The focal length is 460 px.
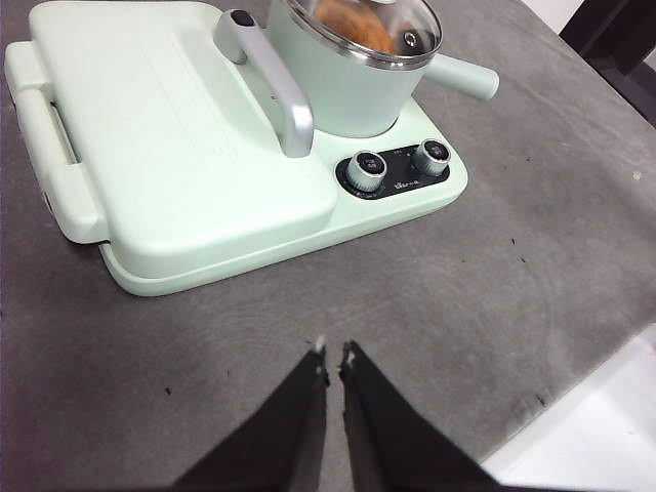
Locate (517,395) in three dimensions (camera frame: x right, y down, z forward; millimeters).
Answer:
(163, 134, 420)

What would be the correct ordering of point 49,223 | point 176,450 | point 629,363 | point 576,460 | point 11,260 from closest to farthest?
1. point 176,450
2. point 11,260
3. point 49,223
4. point 576,460
5. point 629,363

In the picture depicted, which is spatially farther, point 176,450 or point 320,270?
point 320,270

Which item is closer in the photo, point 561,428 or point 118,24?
point 118,24

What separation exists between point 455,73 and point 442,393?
31.1 cm

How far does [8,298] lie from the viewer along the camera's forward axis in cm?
32.2

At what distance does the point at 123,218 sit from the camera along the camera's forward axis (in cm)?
28.8

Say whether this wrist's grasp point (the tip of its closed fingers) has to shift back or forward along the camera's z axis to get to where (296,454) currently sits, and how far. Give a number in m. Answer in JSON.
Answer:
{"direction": "back", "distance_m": 0.043}

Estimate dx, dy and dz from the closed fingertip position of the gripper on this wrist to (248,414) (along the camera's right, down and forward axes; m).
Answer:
(-0.063, 0.091, 0.210)

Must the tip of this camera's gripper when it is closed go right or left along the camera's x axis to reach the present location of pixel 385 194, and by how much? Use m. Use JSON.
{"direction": "right", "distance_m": 0.045}

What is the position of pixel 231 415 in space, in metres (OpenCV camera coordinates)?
(-0.074, 0.119, 0.329)

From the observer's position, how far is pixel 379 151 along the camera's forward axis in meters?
0.456

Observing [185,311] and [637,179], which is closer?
[185,311]

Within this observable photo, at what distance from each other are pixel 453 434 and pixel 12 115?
1.512 feet

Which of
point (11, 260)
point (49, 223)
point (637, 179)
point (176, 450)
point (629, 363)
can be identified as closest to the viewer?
point (176, 450)

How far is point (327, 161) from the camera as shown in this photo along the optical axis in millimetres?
423

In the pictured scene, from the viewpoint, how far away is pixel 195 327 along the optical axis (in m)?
0.355

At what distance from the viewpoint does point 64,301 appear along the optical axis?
13.13 inches

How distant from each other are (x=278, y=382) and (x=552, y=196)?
453mm

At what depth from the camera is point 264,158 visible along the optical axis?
35.0cm

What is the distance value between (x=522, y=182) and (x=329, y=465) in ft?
1.447

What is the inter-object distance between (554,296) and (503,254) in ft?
0.225

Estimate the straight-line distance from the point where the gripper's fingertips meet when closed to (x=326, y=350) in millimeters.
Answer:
265

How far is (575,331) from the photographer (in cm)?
48.9

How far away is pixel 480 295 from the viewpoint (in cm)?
47.2

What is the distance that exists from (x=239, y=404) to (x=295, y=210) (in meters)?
0.145

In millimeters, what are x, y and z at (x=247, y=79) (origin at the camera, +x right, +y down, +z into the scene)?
(-73, -139, 388)
